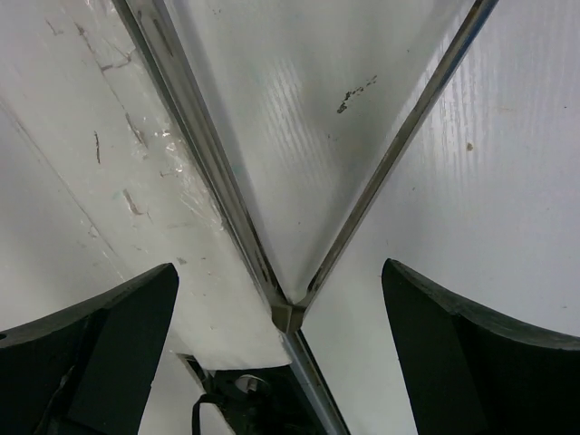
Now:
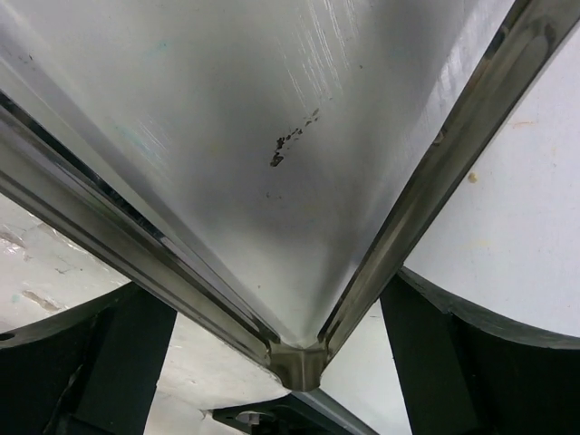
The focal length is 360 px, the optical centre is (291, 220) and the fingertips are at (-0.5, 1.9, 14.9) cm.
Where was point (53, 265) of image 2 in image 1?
[158, 168]
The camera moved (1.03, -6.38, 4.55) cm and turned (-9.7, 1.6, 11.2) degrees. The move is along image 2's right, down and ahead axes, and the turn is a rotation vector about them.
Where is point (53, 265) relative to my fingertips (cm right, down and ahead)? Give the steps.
Same point in image 1: (158, 168)
Lens distortion: small
With the camera's turn undone = (158, 168) rotated by (9.7, -1.6, -11.2) degrees = (128, 133)
Disparity in y = 133 - 265 = -132 px
Pixels from centre = 133 - 220 = -87 px
Depth = (focal length * move down - pixels from centre * move ahead) / disparity = (360 * (-6.38) - (-87) * 4.55) / (-132) = (-2296.8 - (-395.85)) / (-132) = -1900.95 / (-132) = 14.4 cm
Right of the camera ~ -9.7 cm
Down from the camera ~ 1.9 cm
From the fingertips = (right, down, depth) - fingertips = (-9.7, 1.9, 14.4) - (-0.5, 1.9, 14.9) = (-9.2, 0.0, -0.5) cm
Between the fingers? no
